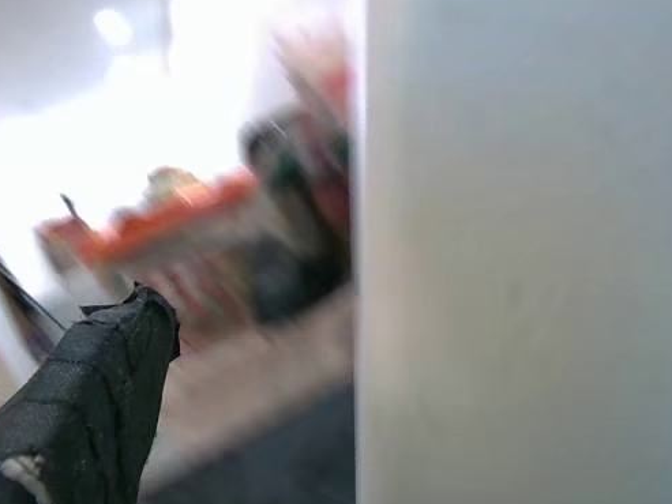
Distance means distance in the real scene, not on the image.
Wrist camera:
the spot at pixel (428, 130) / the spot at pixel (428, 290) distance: 0.018 m
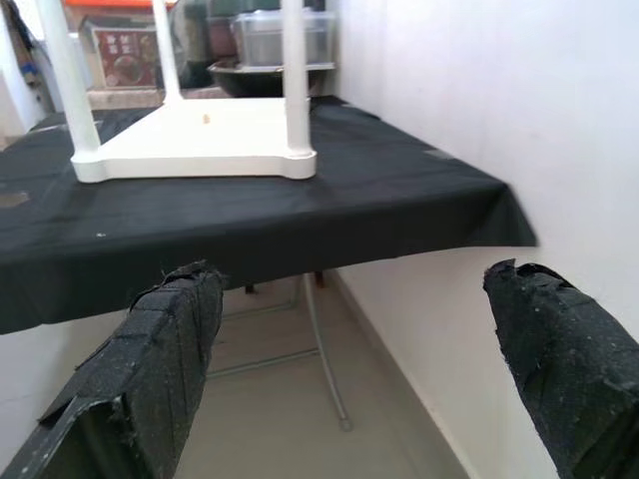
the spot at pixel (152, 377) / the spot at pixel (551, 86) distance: 0.603 m
